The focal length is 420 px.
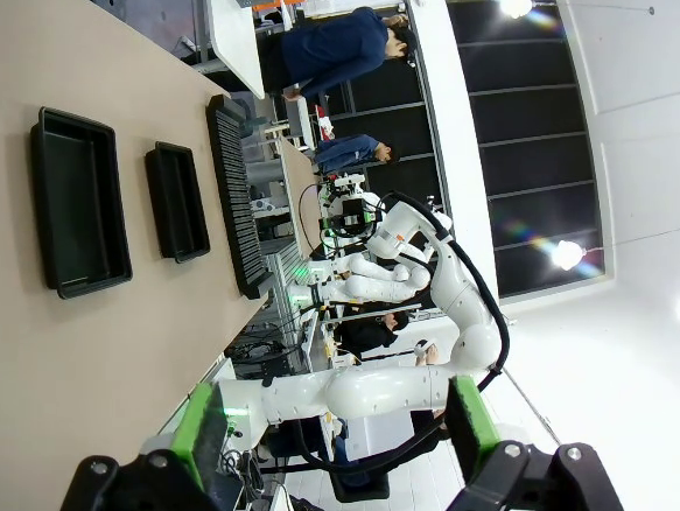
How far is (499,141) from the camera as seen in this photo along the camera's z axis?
536.8 centimetres

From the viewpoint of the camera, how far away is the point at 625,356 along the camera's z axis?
3.741m

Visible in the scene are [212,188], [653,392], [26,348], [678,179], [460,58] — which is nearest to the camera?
[26,348]

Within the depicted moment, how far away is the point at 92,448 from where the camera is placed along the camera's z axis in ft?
1.158

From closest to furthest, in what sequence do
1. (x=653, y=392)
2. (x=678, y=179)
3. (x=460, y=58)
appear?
(x=653, y=392)
(x=678, y=179)
(x=460, y=58)

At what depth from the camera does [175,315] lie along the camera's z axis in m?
0.616

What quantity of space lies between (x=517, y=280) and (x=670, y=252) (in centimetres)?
229.3

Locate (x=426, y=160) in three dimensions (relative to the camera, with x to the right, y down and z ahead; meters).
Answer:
(1.166, -1.282, 5.521)

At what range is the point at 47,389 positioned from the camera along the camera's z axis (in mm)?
312

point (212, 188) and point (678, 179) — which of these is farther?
point (678, 179)

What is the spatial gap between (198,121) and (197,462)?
853 millimetres

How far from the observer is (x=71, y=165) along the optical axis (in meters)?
0.400

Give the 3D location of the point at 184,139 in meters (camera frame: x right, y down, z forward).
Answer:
(-0.296, -0.222, 0.750)

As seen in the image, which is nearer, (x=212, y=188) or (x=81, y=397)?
(x=81, y=397)

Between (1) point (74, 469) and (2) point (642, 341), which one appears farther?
(2) point (642, 341)

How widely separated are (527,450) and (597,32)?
6324 millimetres

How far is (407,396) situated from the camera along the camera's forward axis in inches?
36.04

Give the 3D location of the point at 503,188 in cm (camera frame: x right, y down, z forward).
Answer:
(226.0, -92.7, 549.6)

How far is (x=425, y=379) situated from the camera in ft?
3.027

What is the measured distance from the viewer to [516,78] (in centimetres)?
517.1

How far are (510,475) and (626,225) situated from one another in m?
6.224

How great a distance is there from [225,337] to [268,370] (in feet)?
4.737

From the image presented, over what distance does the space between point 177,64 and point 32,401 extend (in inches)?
26.97
